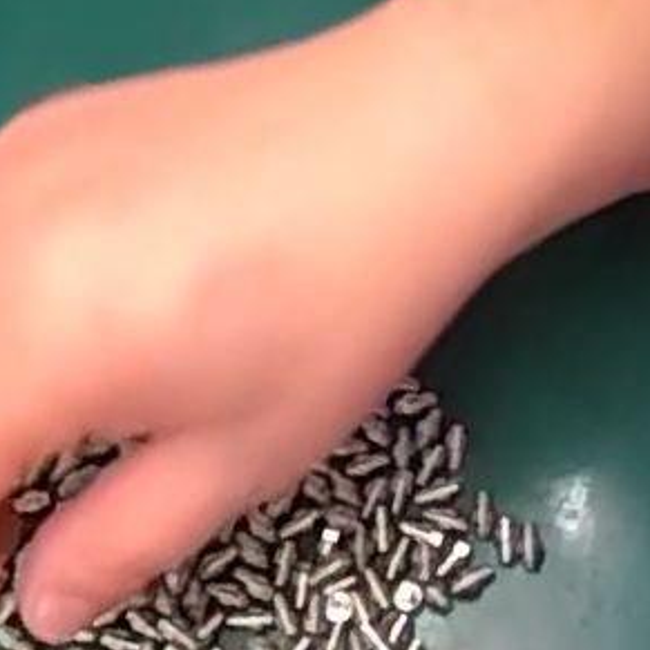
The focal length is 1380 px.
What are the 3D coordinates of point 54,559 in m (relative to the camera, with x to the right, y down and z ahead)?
(-0.049, 0.043, 0.253)

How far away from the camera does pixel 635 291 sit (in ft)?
1.04

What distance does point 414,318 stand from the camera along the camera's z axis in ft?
0.78

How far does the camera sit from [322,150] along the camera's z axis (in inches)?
9.21

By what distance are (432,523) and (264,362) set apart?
0.09m

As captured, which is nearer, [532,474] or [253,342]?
[253,342]

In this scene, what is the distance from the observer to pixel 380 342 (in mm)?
234

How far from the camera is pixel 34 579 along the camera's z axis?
0.25 meters

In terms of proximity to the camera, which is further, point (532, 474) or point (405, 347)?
point (532, 474)

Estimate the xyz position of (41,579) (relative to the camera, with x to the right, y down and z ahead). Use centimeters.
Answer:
(-5.2, 4.7, 25.4)

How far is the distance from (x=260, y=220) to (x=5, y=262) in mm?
41

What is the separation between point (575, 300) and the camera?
1.040ft

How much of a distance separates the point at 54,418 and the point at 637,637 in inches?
5.39

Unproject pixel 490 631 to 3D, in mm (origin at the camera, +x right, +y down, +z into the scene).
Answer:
(35, 65, 291)

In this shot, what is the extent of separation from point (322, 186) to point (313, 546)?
0.328 feet

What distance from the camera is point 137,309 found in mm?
219

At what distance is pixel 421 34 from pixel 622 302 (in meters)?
0.10

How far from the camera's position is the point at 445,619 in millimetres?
292

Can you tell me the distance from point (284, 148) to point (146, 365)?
44mm

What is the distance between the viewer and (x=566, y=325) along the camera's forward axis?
0.32 metres
